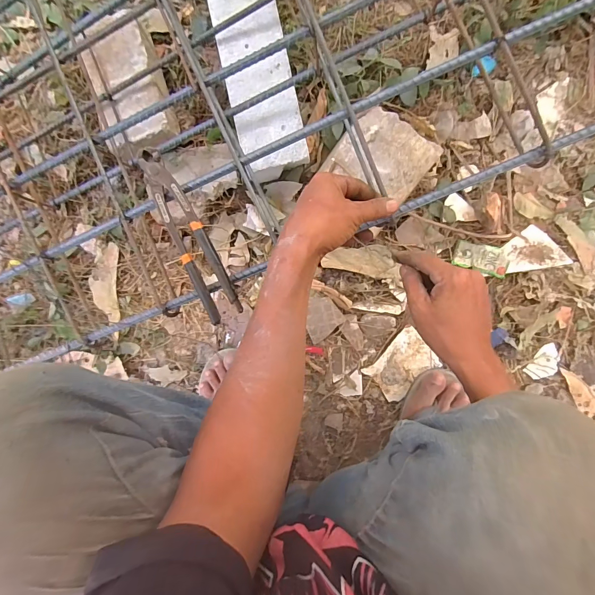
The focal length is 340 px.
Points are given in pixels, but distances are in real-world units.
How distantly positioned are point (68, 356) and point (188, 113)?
0.469m

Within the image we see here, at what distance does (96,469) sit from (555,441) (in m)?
0.275

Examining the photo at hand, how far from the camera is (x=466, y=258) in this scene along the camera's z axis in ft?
1.780

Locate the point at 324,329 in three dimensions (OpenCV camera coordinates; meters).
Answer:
(0.046, 0.055, 0.582)

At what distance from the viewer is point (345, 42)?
541mm

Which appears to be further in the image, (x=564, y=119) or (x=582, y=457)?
(x=564, y=119)

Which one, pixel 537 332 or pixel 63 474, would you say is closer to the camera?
pixel 63 474

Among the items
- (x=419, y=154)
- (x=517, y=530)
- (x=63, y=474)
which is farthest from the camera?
(x=419, y=154)

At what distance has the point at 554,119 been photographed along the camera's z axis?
52.2 cm

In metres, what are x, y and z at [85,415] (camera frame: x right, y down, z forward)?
(-0.148, 0.083, 0.238)

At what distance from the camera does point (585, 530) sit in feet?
0.486

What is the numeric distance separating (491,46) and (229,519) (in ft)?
1.689

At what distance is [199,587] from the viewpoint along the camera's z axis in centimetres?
19.4

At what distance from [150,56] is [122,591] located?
0.654 metres

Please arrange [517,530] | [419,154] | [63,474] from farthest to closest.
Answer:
[419,154] > [63,474] > [517,530]

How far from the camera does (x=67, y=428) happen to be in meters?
0.224

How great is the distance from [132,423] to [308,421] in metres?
0.377

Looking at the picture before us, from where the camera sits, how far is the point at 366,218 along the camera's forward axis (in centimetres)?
35.6

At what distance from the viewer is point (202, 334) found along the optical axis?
0.605 m

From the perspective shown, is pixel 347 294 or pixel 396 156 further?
pixel 347 294

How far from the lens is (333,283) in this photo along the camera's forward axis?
580 mm

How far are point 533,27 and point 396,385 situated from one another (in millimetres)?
485

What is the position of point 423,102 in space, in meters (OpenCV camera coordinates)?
(0.198, -0.307, 0.535)
